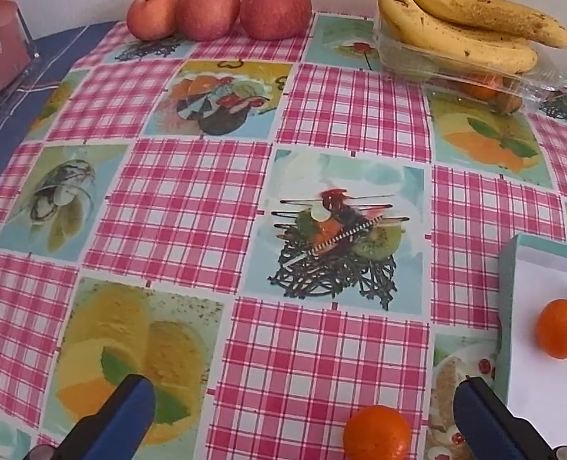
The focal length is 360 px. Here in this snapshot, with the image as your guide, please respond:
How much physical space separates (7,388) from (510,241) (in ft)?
1.196

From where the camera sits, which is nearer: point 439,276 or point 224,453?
point 224,453

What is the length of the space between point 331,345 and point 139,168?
19.9 centimetres

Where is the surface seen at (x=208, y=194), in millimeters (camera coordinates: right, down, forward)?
(-54, -26, 255)

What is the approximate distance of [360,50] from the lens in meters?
0.345

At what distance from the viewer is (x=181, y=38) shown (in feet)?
1.256

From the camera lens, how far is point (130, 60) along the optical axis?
0.356 m

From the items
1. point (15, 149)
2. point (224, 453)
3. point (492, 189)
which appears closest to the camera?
point (224, 453)

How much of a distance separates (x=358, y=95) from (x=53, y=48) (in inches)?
18.35

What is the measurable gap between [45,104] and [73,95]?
0.045 metres

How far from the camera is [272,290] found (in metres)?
0.217

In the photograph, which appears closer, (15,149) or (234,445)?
(234,445)

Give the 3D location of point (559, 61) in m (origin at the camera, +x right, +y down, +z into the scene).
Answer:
(0.353, -0.237, 0.333)

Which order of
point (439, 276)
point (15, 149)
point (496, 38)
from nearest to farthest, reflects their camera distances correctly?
1. point (439, 276)
2. point (496, 38)
3. point (15, 149)

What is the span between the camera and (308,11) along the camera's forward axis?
0.339m

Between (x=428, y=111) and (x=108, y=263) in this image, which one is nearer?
(x=108, y=263)

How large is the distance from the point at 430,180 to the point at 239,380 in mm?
190

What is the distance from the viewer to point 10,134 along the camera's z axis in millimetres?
324

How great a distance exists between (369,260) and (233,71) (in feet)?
0.744

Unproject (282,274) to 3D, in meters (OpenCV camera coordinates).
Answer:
(-0.001, 0.028, 0.222)

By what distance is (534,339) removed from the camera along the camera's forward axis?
0.186m

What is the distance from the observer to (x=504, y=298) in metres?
0.189

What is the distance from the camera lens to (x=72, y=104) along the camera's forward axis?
325 millimetres
